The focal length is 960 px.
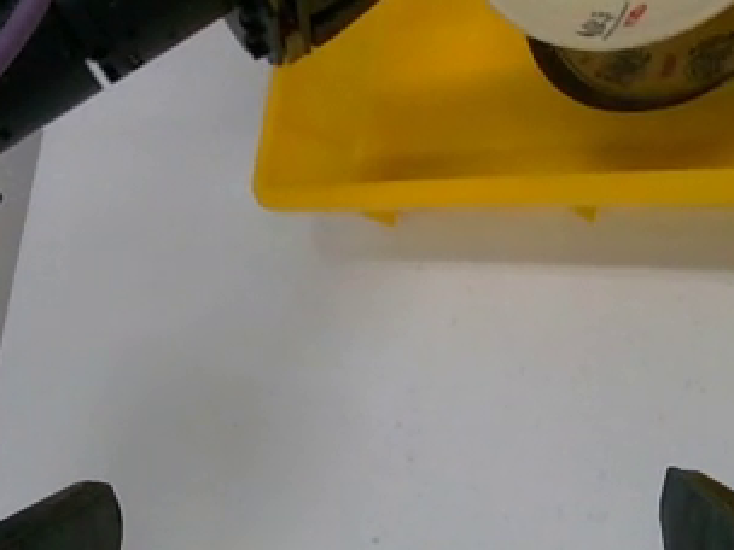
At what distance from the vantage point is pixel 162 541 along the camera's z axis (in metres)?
0.61

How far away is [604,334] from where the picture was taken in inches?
16.74

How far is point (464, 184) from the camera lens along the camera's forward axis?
41.9 centimetres

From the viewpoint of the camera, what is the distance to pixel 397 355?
50.7 centimetres

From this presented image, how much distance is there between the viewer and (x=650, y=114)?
431 millimetres

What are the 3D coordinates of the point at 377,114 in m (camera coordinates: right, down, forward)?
(0.007, -0.090, 0.552)

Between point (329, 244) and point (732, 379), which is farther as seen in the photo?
point (329, 244)

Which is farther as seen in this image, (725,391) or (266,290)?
(266,290)

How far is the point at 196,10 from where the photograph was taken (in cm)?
35.9

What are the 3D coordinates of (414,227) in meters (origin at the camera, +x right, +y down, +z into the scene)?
(0.026, -0.024, 0.519)

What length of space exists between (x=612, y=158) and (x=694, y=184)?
9.8 cm

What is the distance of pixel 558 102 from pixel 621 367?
13.6 centimetres

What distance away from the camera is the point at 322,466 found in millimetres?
528

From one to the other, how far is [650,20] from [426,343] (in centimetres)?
22.0

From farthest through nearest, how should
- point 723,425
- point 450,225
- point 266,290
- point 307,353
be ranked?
point 266,290, point 307,353, point 450,225, point 723,425

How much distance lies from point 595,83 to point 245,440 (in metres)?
0.30

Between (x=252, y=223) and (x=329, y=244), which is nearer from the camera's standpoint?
(x=329, y=244)

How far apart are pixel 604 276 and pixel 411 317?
4.51 inches

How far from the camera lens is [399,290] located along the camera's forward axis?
20.37 inches

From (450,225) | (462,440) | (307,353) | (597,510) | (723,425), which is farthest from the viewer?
(307,353)

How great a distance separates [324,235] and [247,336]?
84 mm

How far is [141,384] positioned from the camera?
66.4cm

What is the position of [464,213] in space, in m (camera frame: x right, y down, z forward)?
(0.051, -0.031, 0.496)
